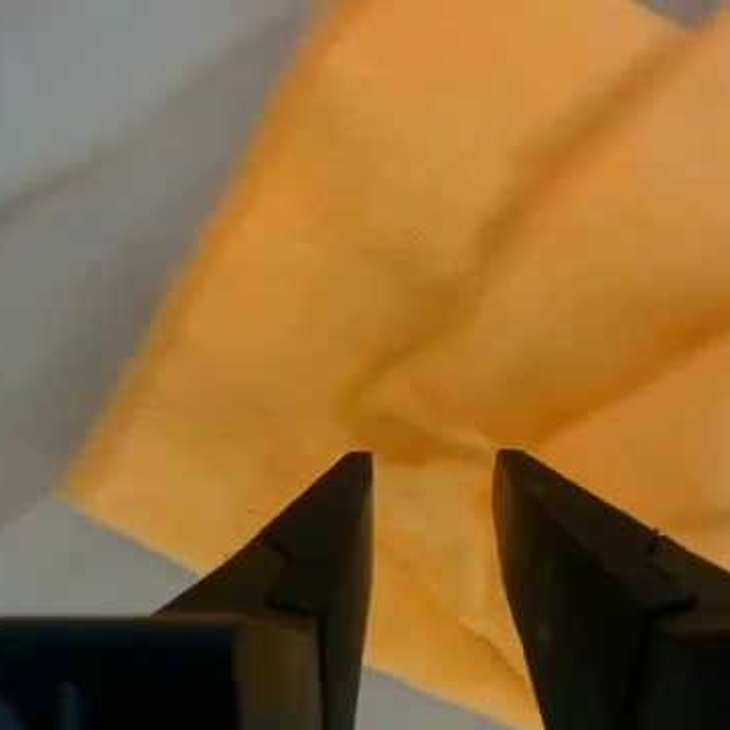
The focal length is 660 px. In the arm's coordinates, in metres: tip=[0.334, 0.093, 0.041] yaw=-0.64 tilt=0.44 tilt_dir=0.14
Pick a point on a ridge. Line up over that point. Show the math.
Ridge: pixel (426, 439)
Where the gripper would land: (356, 449)
Offset right in the picture ≈ 0.016 m
Offset up in the picture ≈ 0.002 m
Picture right, in the arm's axes = (cos(yaw), sin(yaw)) = (cos(-0.64), sin(-0.64)) = (0.802, -0.597)
Picture up, in the arm's axes = (-sin(yaw), cos(yaw)) = (0.597, 0.802)
Move = offset right × picture right + offset up × picture up = 0.016 × (0.802, -0.597) + 0.002 × (0.597, 0.802) = (0.014, -0.008) m
Target = tip + move = (0.334, 0.093) + (0.014, -0.008) = (0.348, 0.085) m
Distance to move = √(0.014² + (-0.008)²) = 0.016 m
Lined up before moving (within 0.02 m)? 0.016 < 0.02, so yes
